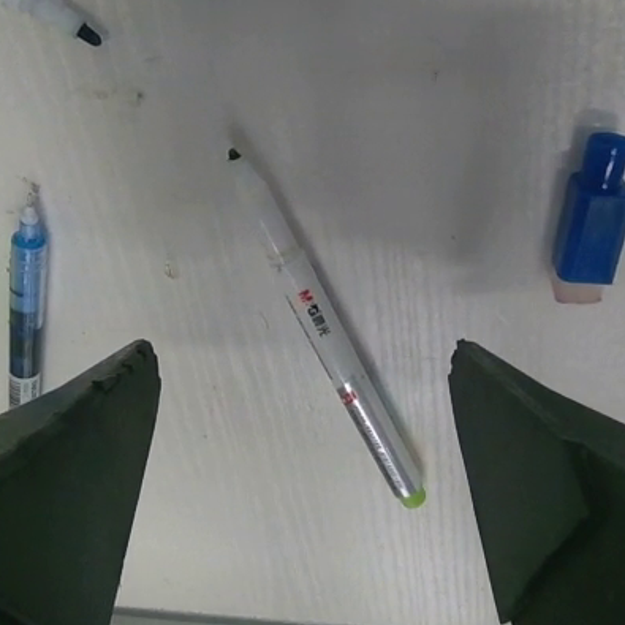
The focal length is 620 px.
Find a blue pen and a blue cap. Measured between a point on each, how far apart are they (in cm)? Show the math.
Blue pen: at (29, 244), depth ~ 16.8 cm
Blue cap: at (598, 206), depth ~ 13.2 cm
Gap in the image plane ~ 13.9 cm
Depth gap = 16.8 - 13.2 = 3.6 cm
Distance = sqrt(gap in the image plane**2 + depth gap**2) = sqrt(13.9**2 + 3.6**2) = 14.4 cm
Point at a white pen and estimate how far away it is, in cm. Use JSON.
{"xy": [310, 304], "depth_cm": 16.8}
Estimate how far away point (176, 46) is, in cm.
13.9
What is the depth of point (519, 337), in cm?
16.9
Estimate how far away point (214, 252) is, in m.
0.168
